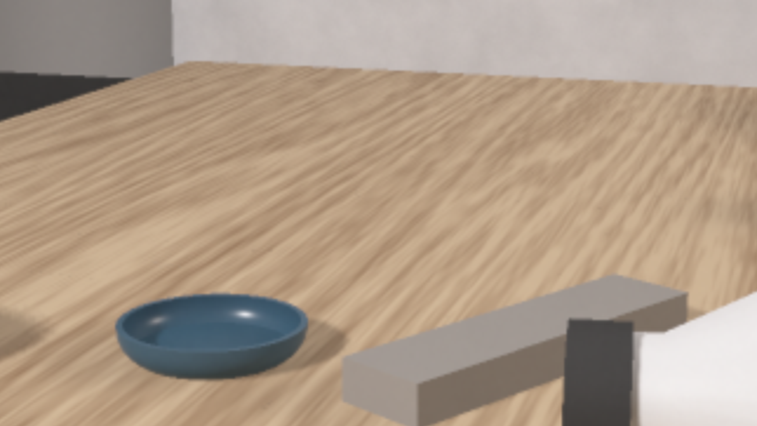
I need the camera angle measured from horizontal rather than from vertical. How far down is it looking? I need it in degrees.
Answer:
14
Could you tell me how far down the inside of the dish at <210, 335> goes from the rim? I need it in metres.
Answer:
0.008
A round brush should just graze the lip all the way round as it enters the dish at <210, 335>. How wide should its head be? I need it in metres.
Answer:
0.049
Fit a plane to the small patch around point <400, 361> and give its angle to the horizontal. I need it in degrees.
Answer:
0
